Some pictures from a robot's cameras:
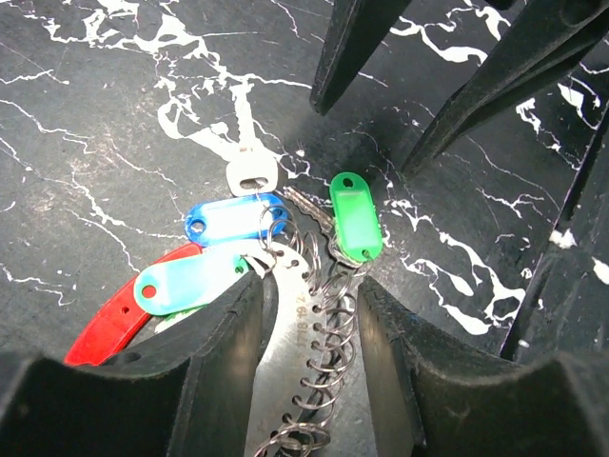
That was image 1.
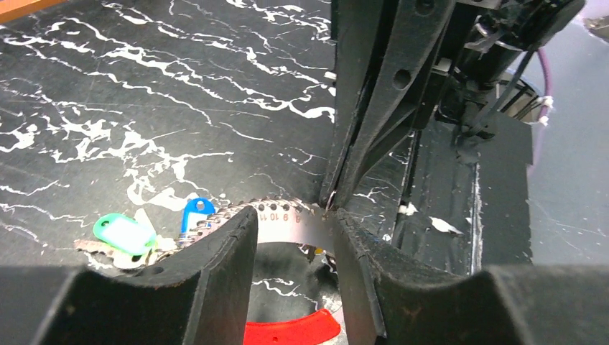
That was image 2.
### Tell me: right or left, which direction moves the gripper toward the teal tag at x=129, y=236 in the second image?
left

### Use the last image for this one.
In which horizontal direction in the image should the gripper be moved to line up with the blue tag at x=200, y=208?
left

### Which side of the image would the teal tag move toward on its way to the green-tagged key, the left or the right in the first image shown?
right

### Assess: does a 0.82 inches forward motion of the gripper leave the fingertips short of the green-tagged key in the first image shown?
Yes.

